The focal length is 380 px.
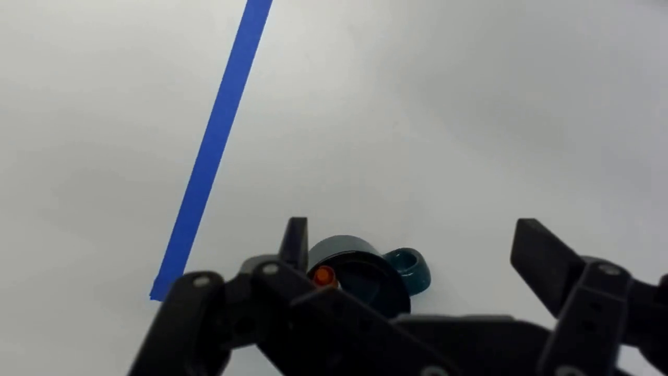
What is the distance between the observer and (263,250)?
0.41 meters

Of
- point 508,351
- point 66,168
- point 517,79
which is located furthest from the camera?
point 517,79

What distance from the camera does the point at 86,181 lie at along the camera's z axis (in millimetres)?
389

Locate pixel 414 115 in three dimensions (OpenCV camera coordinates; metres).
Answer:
(0.083, -0.079, 0.409)

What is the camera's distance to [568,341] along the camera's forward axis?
0.08m

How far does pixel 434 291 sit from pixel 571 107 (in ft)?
0.83

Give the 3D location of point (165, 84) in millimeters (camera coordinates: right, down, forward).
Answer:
(-172, -106, 386)

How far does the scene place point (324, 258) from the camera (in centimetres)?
33.0

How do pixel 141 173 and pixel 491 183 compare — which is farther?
pixel 491 183

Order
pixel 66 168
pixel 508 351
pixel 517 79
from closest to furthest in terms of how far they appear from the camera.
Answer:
pixel 508 351 < pixel 66 168 < pixel 517 79

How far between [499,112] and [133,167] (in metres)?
0.39

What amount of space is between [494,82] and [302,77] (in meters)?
0.21

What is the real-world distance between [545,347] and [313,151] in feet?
1.12

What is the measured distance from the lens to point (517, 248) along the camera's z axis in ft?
0.51

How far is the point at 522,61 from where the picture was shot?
1.352ft

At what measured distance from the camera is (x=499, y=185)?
1.390ft

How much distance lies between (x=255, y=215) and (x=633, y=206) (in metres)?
0.43

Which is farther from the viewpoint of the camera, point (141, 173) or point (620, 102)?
point (620, 102)

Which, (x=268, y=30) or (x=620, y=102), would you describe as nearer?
(x=268, y=30)

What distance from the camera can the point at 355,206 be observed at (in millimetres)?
413

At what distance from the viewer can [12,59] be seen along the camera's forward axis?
0.37 m

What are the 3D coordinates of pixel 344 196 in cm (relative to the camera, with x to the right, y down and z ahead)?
(0.9, 0.7, 41.1)

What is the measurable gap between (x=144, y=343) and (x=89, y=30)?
40.0cm
